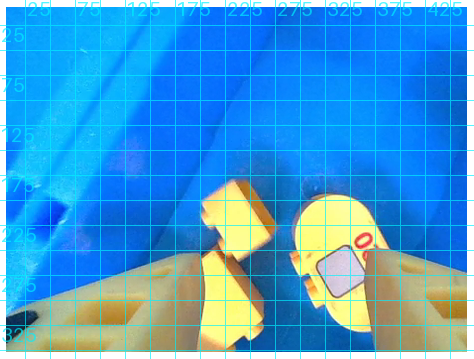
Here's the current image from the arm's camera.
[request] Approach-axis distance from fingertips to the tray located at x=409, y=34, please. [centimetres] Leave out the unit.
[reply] 16.0
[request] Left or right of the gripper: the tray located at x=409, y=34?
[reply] right
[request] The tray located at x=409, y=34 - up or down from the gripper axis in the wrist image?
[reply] up
